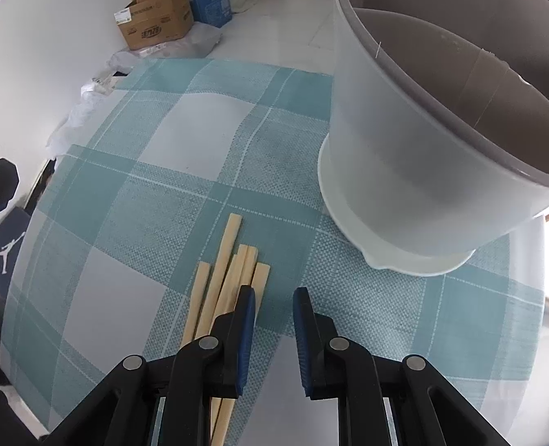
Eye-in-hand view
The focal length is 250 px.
Check the photo: how much farther is the spot at (212, 95) than the spot at (237, 385)?
A) 2.6 in B) 4.7 in C) 1.4 in D) 8.5 in
B
Guess how far the spot at (275, 354) is from the lens.
A) 8.5 in B) 15.5 in C) 4.6 in
C
Tell me the distance from the viewpoint to the spot at (402, 382).
A) 1.6 in B) 2.4 in
B
Between the spot at (172, 161) and the spot at (111, 267), what's closest to the camera?
A) the spot at (111, 267) B) the spot at (172, 161)
A
